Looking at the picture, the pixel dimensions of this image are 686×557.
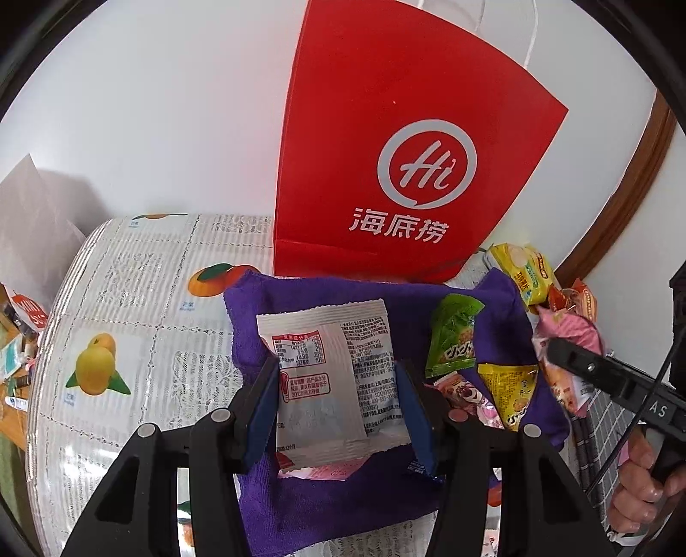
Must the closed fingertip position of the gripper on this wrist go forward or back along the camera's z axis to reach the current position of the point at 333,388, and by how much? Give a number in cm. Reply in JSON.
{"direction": "back", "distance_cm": 2.1}

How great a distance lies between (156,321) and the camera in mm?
210

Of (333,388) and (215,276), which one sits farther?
(215,276)

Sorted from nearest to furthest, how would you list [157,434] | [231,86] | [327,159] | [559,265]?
[157,434] → [327,159] → [231,86] → [559,265]

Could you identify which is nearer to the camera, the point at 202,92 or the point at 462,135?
the point at 462,135

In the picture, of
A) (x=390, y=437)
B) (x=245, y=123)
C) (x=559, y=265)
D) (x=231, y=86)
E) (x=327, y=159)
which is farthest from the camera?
(x=559, y=265)

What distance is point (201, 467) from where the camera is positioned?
5.1cm

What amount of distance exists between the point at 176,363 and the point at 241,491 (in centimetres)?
12.2

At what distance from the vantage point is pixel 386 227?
22.9cm

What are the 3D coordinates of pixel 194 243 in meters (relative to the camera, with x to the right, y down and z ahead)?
(-0.173, -0.066, 0.279)

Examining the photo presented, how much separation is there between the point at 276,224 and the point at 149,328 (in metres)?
0.159

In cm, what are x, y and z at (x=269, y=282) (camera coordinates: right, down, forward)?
(-6.0, -1.3, 22.4)

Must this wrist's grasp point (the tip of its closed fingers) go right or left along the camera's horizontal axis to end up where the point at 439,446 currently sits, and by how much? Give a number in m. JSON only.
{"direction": "right", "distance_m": 0.030}

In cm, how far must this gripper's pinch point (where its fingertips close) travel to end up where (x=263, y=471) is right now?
8.9

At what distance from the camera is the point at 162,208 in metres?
0.292

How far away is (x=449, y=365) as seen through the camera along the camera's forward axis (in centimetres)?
23.6

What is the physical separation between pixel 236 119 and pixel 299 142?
14.0 centimetres

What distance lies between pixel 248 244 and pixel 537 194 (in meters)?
0.471

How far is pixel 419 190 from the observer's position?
0.194 meters

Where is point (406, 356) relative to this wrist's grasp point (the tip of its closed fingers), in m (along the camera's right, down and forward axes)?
(0.067, 0.023, 0.118)

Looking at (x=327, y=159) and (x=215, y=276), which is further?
(x=215, y=276)

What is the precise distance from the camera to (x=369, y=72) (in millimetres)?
115

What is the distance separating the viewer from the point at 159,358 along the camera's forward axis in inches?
7.54

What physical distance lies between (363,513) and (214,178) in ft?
1.233

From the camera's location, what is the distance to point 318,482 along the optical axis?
0.524ft

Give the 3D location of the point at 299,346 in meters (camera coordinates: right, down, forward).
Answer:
(-0.018, 0.022, 0.118)
